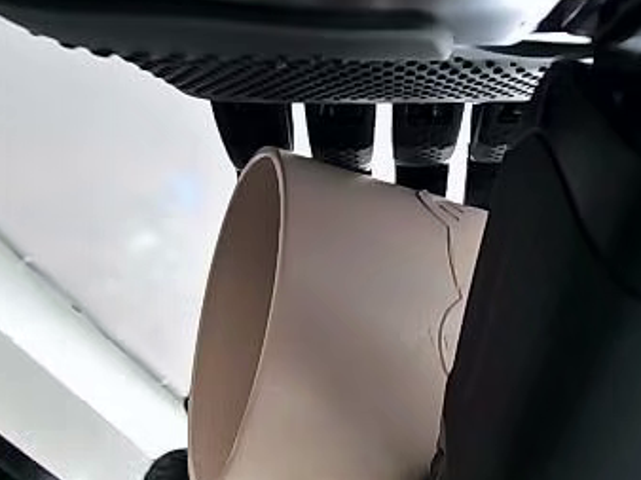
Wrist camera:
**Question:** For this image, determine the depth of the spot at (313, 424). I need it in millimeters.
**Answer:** ~110 millimeters.

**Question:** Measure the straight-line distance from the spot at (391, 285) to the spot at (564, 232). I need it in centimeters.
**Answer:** ~5.2 centimeters.

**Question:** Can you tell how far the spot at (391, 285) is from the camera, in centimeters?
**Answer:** ~11.2 centimeters.

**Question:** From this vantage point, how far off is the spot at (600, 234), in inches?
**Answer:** ~2.3 inches.

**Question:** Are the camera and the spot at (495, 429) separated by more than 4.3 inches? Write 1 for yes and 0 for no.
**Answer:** 0

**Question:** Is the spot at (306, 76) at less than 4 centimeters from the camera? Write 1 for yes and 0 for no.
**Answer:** 0

